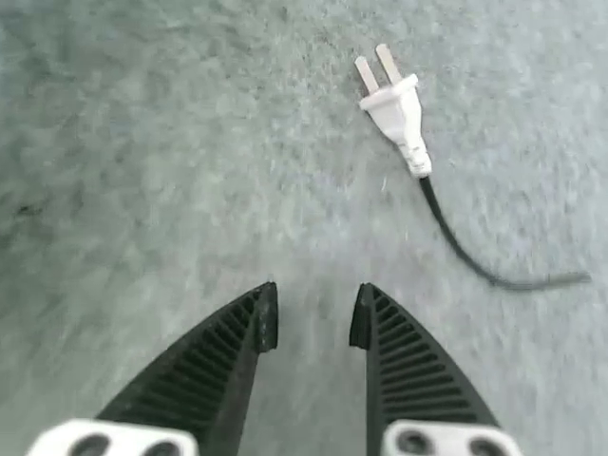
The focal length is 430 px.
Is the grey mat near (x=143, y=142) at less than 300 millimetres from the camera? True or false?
True

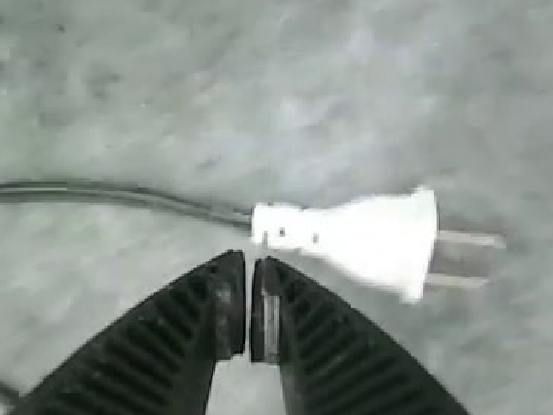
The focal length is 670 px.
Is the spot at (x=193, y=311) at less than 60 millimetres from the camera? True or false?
False

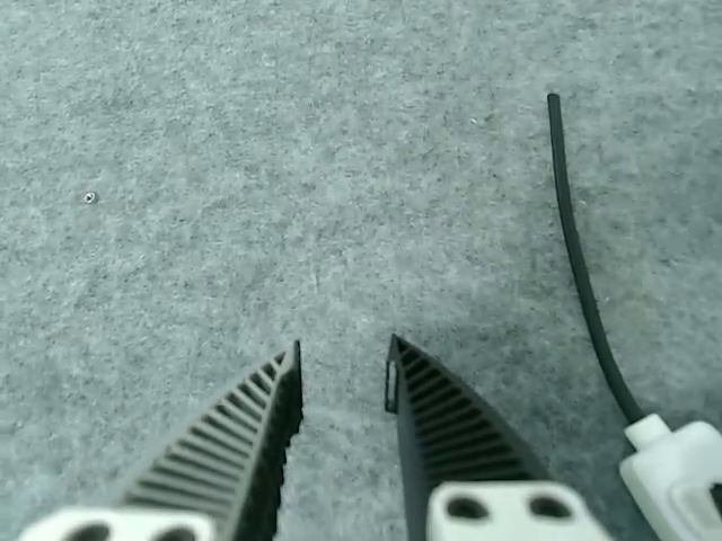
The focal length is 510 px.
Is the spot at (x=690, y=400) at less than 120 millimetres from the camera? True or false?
False

